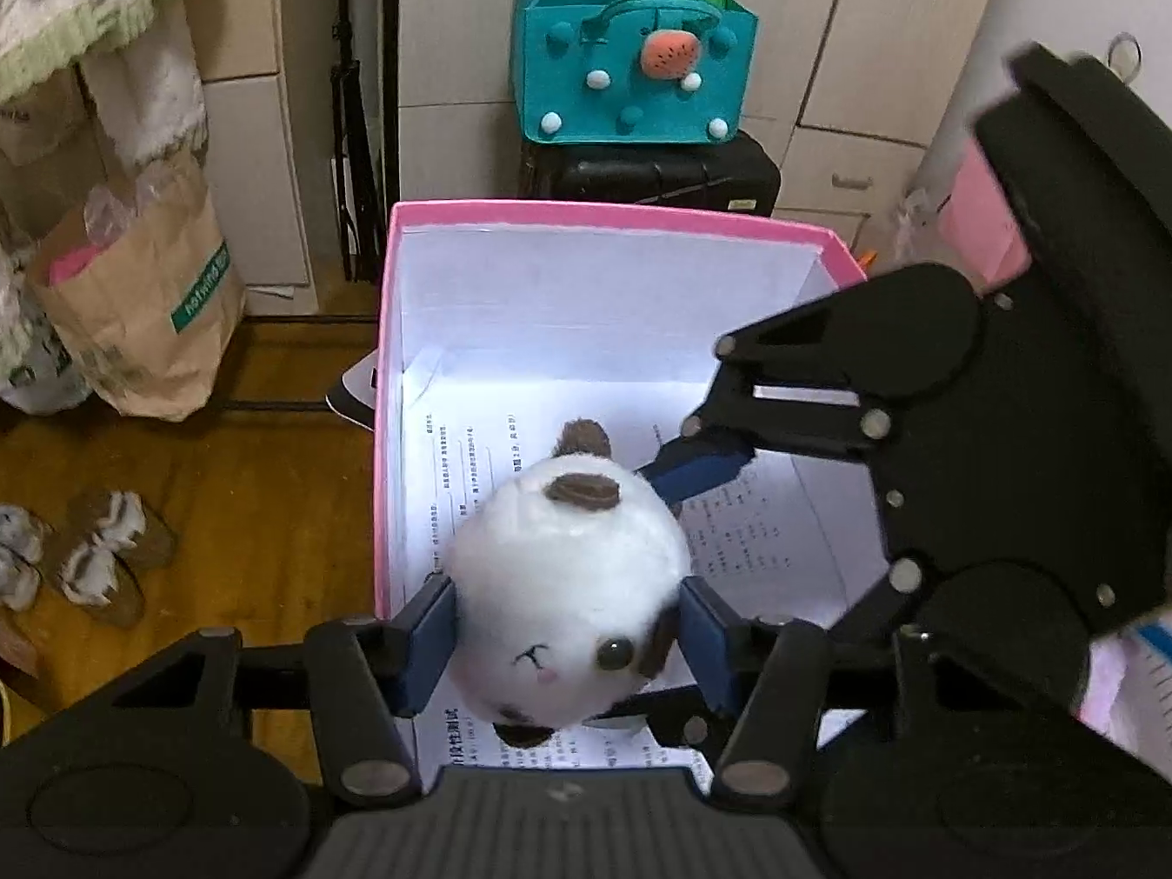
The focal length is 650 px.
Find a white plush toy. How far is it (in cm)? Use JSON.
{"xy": [570, 567], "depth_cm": 14.7}
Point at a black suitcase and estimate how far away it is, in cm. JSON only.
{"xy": [735, 174], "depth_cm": 82.1}
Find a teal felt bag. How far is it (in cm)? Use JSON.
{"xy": [623, 60], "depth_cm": 68.2}
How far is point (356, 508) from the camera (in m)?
1.021
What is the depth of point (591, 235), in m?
0.266
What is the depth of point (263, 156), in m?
0.955
